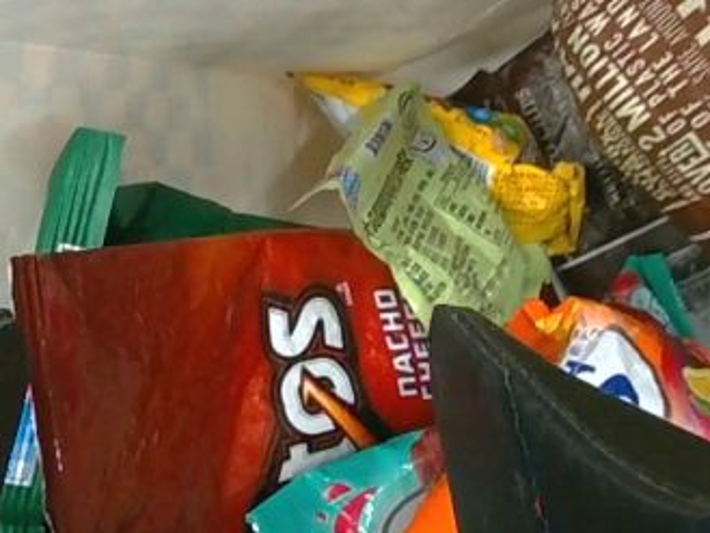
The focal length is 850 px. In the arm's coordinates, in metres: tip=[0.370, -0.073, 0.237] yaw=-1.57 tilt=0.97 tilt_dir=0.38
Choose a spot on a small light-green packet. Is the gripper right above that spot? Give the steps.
Small light-green packet: pixel (419, 203)
Going straight down, the gripper lands at: (408, 284)
Error right in the image ≈ -0.004 m
Error up in the image ≈ 0.023 m
Image right, in the arm's axes = (cos(yaw), sin(yaw)) = (cos(-1.57), sin(-1.57)) = (0.001, -1.000)
Image up, in the arm's axes = (-sin(yaw), cos(yaw)) = (1.000, 0.001)
Move = error right × image right + error up × image up = -0.004 × (0.001, -1.000) + 0.023 × (1.000, 0.001) = (0.023, 0.004) m
Goal = tip + move = (0.370, -0.073) + (0.023, 0.004) = (0.393, -0.069) m
Distance to move = √(0.023² + 0.004²) = 0.023 m
Lined up (within 0.02 m)? 0.023 ≥ 0.02, so no
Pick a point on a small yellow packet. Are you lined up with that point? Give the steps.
Small yellow packet: pixel (540, 199)
Going straight down, the gripper lands at: (408, 284)
Error right in the image ≈ 0.025 m
Error up in the image ≈ 0.025 m
Image right, in the arm's axes = (cos(yaw), sin(yaw)) = (cos(-1.57), sin(-1.57)) = (0.001, -1.000)
Image up, in the arm's axes = (-sin(yaw), cos(yaw)) = (1.000, 0.001)
Move = error right × image right + error up × image up = 0.025 × (0.001, -1.000) + 0.025 × (1.000, 0.001) = (0.025, -0.025) m
Goal = tip + move = (0.370, -0.073) + (0.025, -0.025) = (0.395, -0.098) m
Distance to move = √(0.025² + (-0.025)²) = 0.035 m
Lined up (within 0.02 m)? 0.035 ≥ 0.02, so no
